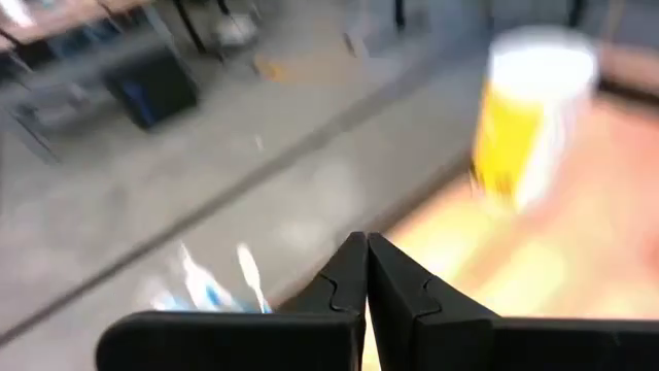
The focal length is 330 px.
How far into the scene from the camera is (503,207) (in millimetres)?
485

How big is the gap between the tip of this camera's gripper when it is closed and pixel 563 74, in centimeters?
36.9

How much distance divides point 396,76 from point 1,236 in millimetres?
2723

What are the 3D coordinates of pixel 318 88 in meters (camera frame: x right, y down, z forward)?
(-0.106, -0.767, 2.540)

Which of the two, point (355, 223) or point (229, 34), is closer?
point (355, 223)

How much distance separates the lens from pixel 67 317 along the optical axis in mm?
1493

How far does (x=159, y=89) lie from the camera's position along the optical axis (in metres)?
2.337

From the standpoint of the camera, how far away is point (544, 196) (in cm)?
47.2

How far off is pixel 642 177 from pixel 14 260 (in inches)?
101.89

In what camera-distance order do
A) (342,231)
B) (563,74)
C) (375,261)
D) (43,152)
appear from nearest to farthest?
(375,261)
(563,74)
(342,231)
(43,152)

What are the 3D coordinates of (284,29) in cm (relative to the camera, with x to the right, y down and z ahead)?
(-49.9, -165.9, 345.6)

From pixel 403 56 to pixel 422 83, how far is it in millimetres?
470

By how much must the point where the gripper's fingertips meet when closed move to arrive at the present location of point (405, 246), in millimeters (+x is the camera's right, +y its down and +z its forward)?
(95, 65, 376)

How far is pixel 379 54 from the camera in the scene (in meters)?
2.752

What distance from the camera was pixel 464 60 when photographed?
8.110ft

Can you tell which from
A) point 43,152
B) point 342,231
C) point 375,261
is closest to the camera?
point 375,261

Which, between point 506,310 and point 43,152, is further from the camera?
point 43,152

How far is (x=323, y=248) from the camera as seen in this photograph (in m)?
1.528

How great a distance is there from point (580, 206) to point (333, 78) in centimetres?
231.7

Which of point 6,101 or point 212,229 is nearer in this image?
point 212,229

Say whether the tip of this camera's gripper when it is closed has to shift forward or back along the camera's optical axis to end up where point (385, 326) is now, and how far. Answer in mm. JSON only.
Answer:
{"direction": "back", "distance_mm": 31}

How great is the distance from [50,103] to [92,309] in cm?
174.6

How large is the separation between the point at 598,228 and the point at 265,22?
3.909 m

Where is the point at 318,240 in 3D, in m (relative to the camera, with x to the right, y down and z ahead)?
(-0.065, 0.242, 1.564)

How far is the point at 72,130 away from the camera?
2.708 metres

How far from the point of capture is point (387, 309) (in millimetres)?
76

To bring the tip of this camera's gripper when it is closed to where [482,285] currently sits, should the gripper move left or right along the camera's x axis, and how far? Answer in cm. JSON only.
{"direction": "right", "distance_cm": 18.3}
